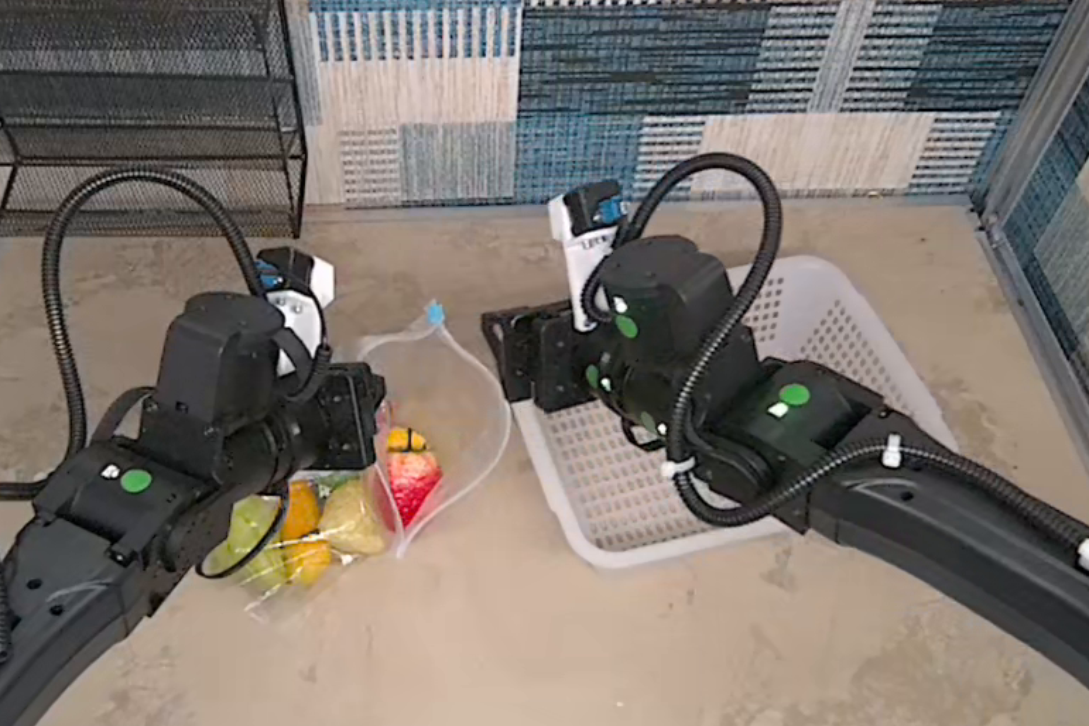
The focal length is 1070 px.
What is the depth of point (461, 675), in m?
0.901
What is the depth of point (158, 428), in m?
0.590
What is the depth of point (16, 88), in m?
1.117
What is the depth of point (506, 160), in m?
1.212
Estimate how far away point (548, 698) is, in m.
0.879
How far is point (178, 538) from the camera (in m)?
0.547
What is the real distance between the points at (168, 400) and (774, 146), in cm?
85.1
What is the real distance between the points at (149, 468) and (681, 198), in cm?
85.3
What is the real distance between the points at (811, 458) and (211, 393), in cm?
31.3
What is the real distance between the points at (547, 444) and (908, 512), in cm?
42.8
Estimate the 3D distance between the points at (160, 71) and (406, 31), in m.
0.259
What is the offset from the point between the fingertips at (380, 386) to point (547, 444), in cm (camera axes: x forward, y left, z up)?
13.3, -13.5, -5.8
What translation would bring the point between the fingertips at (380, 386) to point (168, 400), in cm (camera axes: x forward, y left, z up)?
-20.4, 10.3, 0.6
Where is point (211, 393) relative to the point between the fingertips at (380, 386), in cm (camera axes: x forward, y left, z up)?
-21.6, 7.8, 1.0
